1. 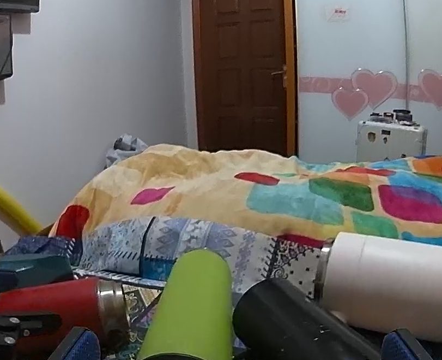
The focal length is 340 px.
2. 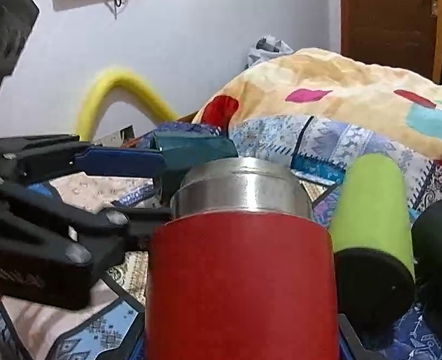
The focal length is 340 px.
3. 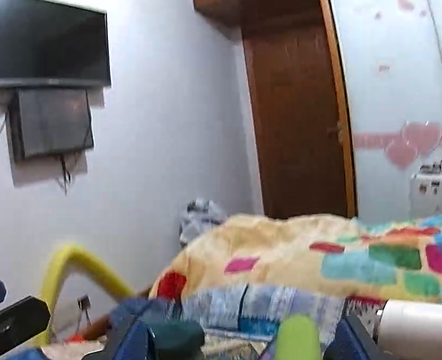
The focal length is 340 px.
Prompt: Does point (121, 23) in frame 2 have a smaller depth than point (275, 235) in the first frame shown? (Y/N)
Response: N

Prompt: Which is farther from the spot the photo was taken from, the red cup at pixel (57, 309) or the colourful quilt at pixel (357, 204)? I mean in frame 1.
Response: the colourful quilt

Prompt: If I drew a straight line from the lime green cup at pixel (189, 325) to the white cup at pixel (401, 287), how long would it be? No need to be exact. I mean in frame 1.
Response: 160 mm

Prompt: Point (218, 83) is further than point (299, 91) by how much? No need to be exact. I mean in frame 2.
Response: 1067 mm

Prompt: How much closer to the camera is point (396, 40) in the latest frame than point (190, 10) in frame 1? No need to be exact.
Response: 835 mm

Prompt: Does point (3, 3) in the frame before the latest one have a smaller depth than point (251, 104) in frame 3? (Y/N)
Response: Y

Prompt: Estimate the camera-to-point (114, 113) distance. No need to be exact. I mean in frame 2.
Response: 1364 mm

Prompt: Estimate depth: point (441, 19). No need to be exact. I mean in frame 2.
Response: 1484 mm

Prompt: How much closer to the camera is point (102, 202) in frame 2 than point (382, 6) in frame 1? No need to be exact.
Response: 1148 mm

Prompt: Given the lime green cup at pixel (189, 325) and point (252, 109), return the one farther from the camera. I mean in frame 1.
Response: point (252, 109)

